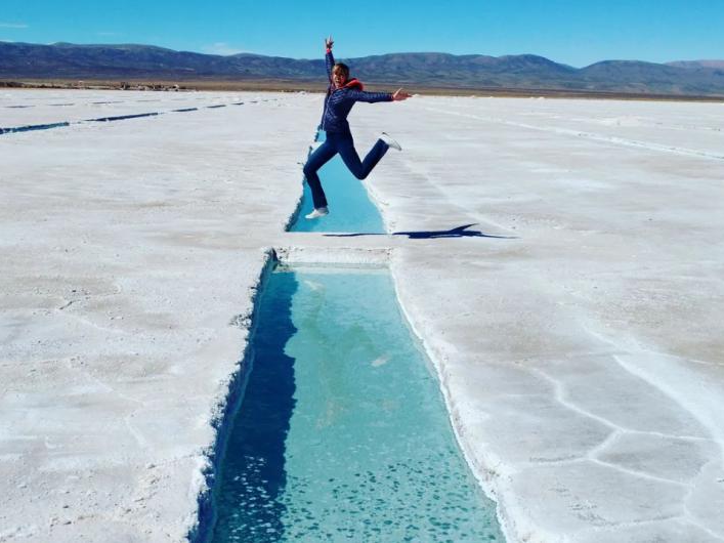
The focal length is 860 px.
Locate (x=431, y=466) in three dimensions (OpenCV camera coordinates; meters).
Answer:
(0.24, 0.68, 3.01)

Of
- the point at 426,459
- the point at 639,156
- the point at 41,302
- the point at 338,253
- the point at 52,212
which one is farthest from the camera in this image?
the point at 639,156

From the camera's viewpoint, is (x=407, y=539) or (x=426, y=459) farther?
(x=426, y=459)

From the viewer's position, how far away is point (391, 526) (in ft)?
8.55

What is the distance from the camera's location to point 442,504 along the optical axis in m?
2.74

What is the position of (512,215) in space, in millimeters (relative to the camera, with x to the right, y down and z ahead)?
(1381, -512, 7879)

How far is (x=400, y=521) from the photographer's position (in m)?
2.64

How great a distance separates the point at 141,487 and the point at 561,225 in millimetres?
5474

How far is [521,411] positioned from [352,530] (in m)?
0.98

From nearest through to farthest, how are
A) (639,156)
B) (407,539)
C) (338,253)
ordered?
1. (407,539)
2. (338,253)
3. (639,156)

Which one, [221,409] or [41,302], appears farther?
[41,302]

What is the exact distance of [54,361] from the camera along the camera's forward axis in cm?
368

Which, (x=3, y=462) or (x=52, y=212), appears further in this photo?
(x=52, y=212)

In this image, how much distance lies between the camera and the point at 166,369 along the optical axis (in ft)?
11.8

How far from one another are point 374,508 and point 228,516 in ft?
1.49

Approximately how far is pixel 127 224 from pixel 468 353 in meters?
3.90

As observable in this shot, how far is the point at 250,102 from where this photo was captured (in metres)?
44.1

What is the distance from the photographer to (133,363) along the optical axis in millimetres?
3663

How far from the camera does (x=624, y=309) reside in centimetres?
473

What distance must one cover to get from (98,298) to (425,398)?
201cm

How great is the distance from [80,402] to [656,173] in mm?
10145

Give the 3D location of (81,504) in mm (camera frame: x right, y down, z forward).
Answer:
(-802, 666, 2451)

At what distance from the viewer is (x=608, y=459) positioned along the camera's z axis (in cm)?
287
